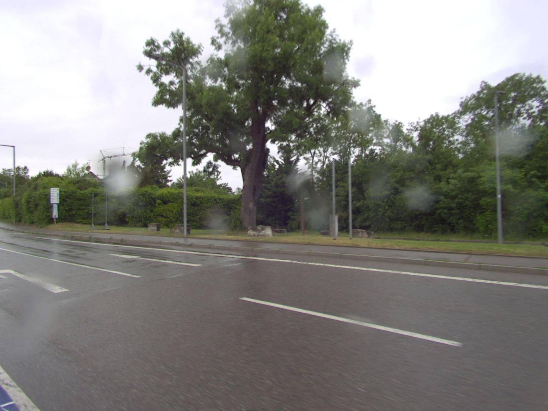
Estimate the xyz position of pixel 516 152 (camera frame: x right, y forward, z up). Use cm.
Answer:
(1551, 2310, 328)

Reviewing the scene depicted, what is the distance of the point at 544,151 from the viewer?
2002 cm

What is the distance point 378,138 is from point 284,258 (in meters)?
35.5

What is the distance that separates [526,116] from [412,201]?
23.5 metres

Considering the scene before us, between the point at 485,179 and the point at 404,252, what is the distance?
14114 millimetres

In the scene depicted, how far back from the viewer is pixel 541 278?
6.69m

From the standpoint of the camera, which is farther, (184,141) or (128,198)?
(128,198)

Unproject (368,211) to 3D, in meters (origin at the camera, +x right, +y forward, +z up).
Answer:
(8.22, 30.69, -0.48)

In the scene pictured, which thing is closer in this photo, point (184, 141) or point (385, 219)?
point (184, 141)

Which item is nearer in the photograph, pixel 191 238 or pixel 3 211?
pixel 191 238

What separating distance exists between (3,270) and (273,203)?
34193mm

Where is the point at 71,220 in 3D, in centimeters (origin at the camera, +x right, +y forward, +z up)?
(-1713, 2778, -122)

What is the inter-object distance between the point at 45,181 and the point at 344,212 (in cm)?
2818

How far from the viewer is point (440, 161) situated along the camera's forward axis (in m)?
28.2

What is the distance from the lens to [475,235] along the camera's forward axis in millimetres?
22289

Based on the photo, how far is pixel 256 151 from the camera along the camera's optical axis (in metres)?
17.5

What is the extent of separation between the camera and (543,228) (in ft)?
62.3

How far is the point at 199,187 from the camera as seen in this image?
147ft

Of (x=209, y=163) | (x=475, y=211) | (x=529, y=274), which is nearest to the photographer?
(x=529, y=274)

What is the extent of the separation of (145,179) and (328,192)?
1906cm

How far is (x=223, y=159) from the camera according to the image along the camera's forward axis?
2061 cm

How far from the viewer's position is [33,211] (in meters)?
29.3

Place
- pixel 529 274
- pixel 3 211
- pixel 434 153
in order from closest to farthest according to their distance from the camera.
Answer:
pixel 529 274 < pixel 434 153 < pixel 3 211
